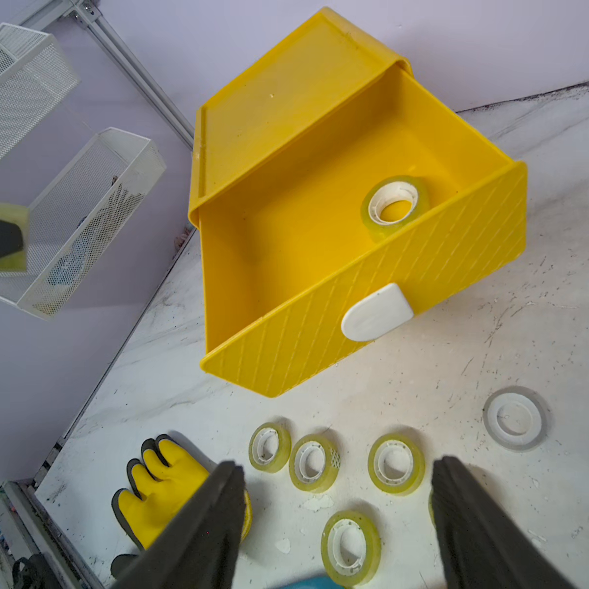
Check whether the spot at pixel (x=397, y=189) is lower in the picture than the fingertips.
no

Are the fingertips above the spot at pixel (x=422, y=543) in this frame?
yes

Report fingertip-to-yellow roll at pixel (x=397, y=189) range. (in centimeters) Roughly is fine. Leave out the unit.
19

